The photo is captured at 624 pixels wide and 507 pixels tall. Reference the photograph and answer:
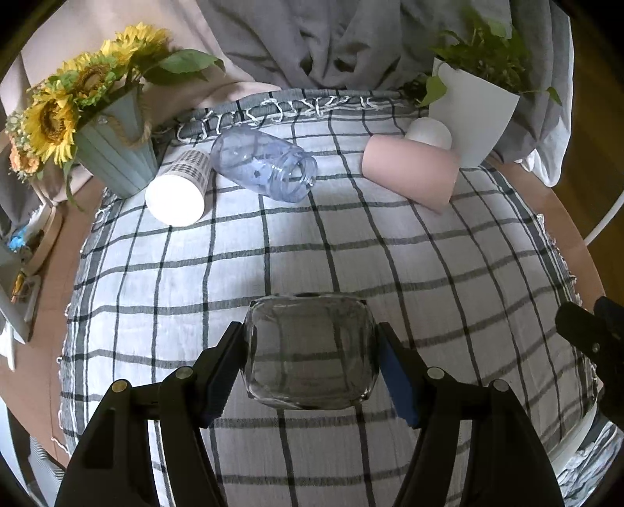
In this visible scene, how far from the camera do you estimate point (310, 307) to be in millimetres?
111

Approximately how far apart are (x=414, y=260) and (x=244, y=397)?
196mm

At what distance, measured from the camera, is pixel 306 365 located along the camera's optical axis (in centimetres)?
9.8

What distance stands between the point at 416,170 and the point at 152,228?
1.043 ft

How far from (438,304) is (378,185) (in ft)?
0.51

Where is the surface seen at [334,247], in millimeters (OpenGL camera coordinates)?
(24, 17, -229)

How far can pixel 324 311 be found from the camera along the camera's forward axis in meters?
0.11

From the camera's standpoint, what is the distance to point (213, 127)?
0.36 metres

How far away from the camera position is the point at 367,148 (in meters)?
0.24

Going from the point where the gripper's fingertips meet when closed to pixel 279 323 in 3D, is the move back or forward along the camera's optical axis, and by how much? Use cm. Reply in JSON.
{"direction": "back", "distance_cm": 2.3}

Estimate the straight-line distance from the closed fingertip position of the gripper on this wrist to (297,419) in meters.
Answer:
0.09

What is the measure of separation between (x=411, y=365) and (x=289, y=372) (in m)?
0.05

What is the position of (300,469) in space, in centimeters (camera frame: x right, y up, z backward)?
(-0.7, -15.5, -13.2)

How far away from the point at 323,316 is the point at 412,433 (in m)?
0.13

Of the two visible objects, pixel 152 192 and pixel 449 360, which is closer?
pixel 449 360

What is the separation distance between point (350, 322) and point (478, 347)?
0.16m

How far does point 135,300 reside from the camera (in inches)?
8.16

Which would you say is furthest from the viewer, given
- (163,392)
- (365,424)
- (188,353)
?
(188,353)

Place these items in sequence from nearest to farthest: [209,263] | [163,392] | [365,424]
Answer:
1. [163,392]
2. [365,424]
3. [209,263]

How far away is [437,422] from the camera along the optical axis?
0.05m

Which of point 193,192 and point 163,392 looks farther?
point 193,192

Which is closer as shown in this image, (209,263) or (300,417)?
(300,417)

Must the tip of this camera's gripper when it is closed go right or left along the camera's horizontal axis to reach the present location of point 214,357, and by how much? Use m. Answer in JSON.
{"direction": "left", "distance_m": 0.037}

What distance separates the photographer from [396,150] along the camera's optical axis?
222mm

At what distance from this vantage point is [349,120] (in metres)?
0.36

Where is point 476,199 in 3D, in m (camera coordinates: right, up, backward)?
(0.226, 0.088, -0.258)

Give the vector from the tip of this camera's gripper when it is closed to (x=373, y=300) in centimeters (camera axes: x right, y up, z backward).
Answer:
(5.5, 0.4, -6.9)
